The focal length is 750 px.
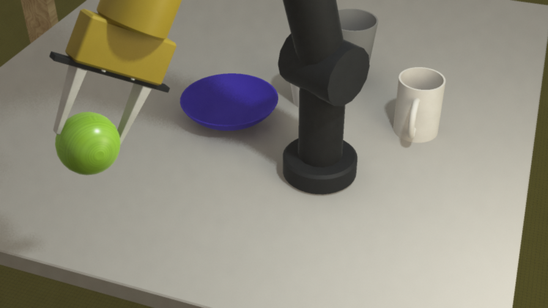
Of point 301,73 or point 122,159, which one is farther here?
point 122,159

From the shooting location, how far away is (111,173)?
1.12m

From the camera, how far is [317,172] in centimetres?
106.4

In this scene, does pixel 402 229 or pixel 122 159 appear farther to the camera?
pixel 122 159

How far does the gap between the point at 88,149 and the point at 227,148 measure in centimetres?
44.7

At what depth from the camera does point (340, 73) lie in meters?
0.96

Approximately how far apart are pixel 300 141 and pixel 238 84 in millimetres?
259

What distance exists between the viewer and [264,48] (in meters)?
1.43

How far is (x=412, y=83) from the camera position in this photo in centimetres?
119.3

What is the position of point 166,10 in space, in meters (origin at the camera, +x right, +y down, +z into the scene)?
(-0.104, -0.139, 0.720)

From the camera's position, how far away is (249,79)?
1.28 m

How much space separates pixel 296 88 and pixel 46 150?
414 mm

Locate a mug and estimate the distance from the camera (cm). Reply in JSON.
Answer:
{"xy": [418, 104], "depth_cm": 112.3}

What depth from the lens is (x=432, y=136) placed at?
1.18 metres

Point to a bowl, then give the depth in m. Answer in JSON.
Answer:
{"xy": [229, 101], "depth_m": 1.272}

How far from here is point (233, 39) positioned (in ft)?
4.79

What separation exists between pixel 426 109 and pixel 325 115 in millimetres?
206

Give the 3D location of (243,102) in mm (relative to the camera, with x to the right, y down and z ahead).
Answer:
(-53, -87, 1269)

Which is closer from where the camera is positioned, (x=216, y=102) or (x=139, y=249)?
(x=139, y=249)
